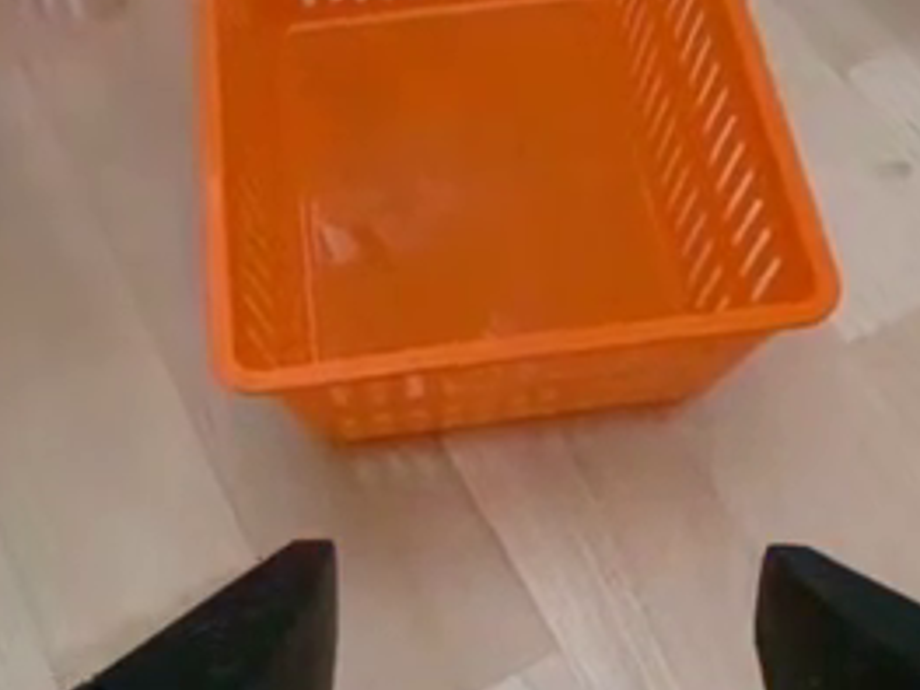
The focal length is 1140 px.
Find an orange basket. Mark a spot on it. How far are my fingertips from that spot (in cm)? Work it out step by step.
Where the fingertips would meet: pixel (564, 597), depth ≈ 10.9 cm
Orange basket: pixel (515, 232), depth ≈ 27.7 cm
Ahead = object depth − fingertip depth = 27.7 − 10.9 = 16.8 cm
Right of the fingertips ≈ 0.4 cm
Down from the fingertips ≈ -6.0 cm
Distance = √(ahead² + right² + down²) = √(16.8² + 0.4² + (-6.0)²) = 17.8 cm
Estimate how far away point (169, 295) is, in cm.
27.3
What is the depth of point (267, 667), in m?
0.081
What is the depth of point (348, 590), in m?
0.240
